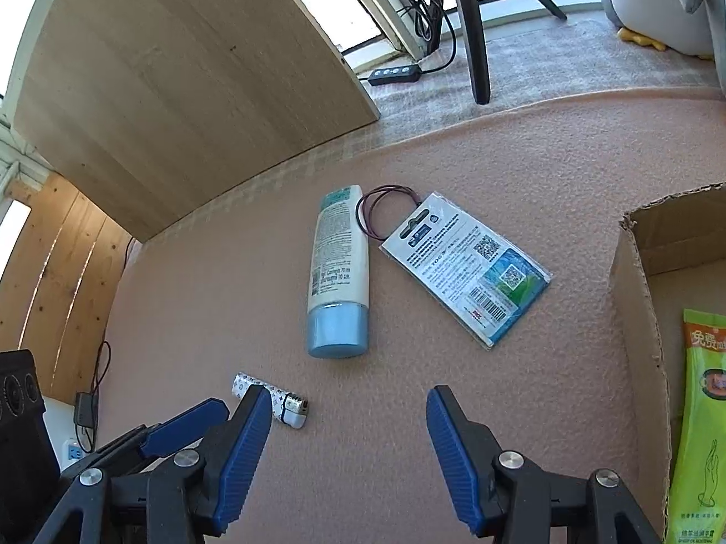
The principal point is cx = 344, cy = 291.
[request] where is the hand cream tube relative to the camera? answer as x, y, z in cm, using x right, y up, z backward.
[reply] [-0.6, 1.8, -23.1]
